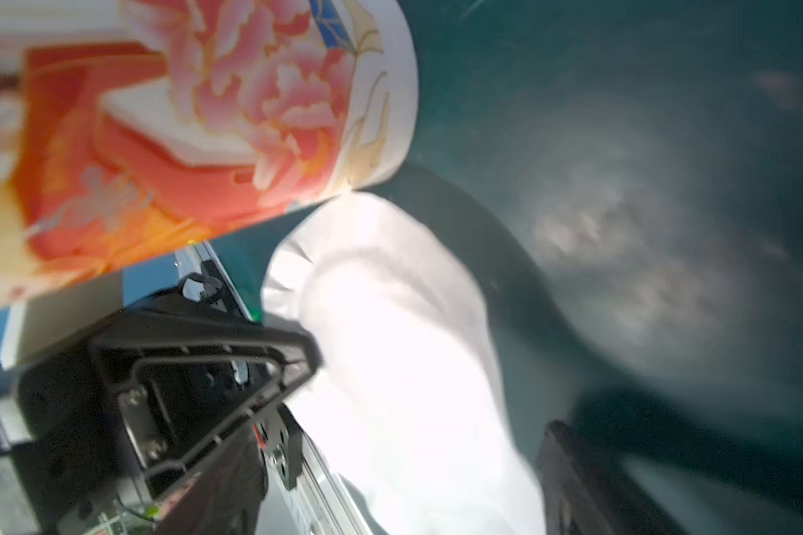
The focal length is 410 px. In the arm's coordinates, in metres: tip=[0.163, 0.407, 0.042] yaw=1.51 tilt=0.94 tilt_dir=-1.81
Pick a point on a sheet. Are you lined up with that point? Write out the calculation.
Sheet: at (406, 350)
Going straight down, the gripper lands at: (485, 404)
Error right in the image ≈ -0.030 m
Error up in the image ≈ 0.002 m
Image right, in the arm's axes = (cos(yaw), sin(yaw)) = (cos(1.51), sin(1.51)) = (0.061, 0.998)
Image up, in the arm's axes = (-sin(yaw), cos(yaw)) = (-0.998, 0.061)
Move = error right × image right + error up × image up = -0.030 × (0.061, 0.998) + 0.002 × (-0.998, 0.061) = (-0.004, -0.030) m
Goal = tip + move = (0.163, 0.407) + (-0.004, -0.030) = (0.159, 0.377) m
Length of the move = √((-0.004)² + (-0.030)²) = 0.030 m
Lined up (within 0.02 m)? 0.030 ≥ 0.02, so no
